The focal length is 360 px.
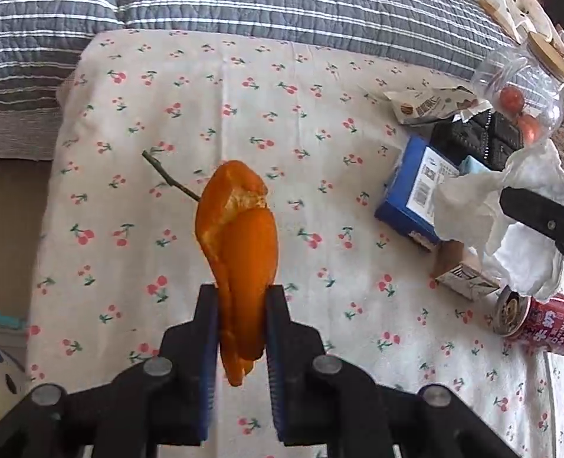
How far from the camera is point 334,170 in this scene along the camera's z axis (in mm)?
290

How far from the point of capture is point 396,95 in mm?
341

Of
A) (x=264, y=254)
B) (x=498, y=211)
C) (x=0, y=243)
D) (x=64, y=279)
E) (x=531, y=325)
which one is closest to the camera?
(x=264, y=254)

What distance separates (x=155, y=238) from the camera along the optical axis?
223mm

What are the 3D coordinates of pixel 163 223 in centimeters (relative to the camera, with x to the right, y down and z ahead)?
(-7.8, -0.3, 22.9)

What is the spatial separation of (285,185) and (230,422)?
0.552 feet

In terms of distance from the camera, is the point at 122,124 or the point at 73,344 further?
the point at 122,124

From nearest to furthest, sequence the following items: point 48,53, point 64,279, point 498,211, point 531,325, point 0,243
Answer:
point 498,211 → point 64,279 → point 531,325 → point 48,53 → point 0,243

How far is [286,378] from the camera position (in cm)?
7.6

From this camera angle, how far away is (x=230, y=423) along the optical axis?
0.18 metres

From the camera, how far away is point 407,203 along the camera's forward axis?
264 millimetres

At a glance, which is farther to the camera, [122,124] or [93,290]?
[122,124]

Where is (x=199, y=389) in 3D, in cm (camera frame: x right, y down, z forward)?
(-1.7, 3.5, 7.2)

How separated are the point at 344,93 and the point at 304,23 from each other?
10.5cm

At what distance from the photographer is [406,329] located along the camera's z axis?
0.791 feet

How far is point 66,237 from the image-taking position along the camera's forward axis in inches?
8.27

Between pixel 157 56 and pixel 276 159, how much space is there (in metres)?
0.15

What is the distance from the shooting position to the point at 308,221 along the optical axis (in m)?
0.26

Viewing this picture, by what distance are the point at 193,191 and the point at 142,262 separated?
0.06m

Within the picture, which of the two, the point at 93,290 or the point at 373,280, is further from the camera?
the point at 373,280

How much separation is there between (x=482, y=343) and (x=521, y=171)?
0.16m

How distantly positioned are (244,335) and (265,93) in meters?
0.25

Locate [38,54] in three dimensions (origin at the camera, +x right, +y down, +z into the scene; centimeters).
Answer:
(-27.0, -19.6, 30.5)
